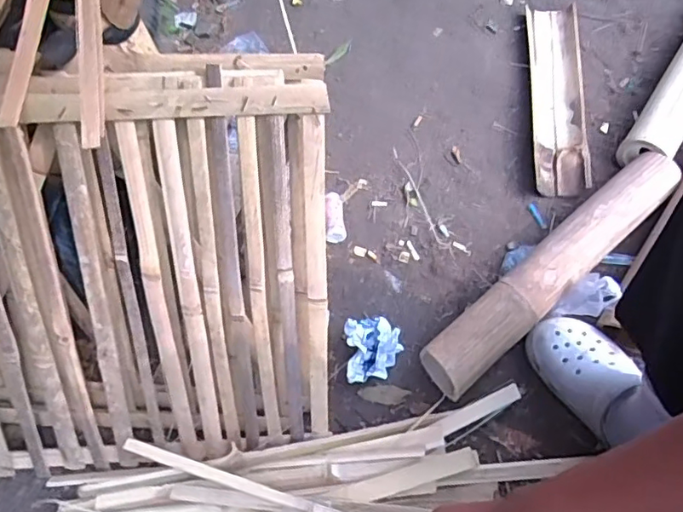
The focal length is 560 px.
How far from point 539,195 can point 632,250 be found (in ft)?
0.571

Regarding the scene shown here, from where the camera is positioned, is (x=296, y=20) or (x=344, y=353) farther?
(x=296, y=20)

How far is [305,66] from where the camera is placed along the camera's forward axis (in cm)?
61.1

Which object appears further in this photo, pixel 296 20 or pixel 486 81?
pixel 296 20

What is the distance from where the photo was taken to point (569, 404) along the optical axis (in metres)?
0.776

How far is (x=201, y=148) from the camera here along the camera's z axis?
0.631 metres

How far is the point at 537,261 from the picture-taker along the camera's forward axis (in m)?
0.817

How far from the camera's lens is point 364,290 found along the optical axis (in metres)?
0.919

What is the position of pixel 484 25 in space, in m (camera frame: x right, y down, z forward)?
(0.309, -0.497, 1.168)

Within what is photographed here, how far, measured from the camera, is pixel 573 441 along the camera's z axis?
763 millimetres

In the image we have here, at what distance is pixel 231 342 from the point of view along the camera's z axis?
74.0cm

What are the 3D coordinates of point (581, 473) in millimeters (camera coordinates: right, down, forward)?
(204, 184, 477)

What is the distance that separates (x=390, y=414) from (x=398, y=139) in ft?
1.700

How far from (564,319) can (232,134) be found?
0.532 meters

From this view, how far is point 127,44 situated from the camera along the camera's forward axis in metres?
0.645

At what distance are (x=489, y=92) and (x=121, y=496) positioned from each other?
3.030 feet

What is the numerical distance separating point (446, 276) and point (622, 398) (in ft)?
1.047

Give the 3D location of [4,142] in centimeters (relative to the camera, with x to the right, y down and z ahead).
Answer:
(-37.3, -12.7, 64.7)

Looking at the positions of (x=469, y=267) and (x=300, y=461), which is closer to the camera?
(x=300, y=461)

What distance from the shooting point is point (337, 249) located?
37.96 inches

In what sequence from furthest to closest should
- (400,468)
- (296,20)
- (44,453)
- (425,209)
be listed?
(296,20)
(425,209)
(44,453)
(400,468)

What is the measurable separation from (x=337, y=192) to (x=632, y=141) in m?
0.517

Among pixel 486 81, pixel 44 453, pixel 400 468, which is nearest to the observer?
pixel 400 468
